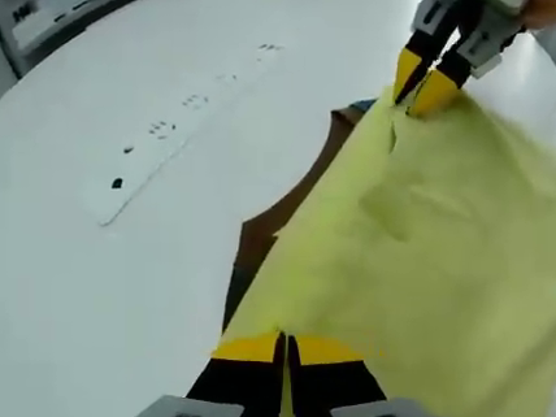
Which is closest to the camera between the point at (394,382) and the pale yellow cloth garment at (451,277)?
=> The point at (394,382)
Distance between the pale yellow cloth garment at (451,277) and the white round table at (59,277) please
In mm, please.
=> 250 mm
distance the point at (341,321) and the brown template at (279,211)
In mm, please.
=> 72 mm
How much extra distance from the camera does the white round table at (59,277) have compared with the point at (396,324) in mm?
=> 21 mm
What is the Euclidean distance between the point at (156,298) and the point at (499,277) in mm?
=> 208 mm
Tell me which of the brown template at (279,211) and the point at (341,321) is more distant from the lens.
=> The brown template at (279,211)
